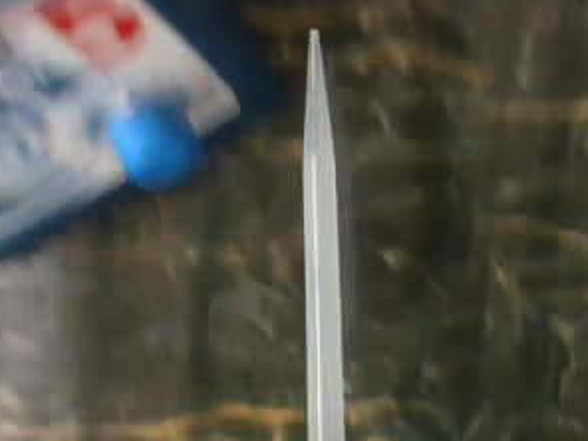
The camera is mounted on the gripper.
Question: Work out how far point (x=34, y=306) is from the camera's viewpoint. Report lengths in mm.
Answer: ~336 mm

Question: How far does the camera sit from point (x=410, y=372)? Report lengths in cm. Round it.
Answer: ~33 cm

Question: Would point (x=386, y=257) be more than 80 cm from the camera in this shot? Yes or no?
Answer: No

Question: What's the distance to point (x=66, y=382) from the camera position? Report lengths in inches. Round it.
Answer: ~13 in

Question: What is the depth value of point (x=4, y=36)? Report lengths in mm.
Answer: ~200 mm

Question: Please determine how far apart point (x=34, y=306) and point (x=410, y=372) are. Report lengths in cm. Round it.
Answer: ~14 cm

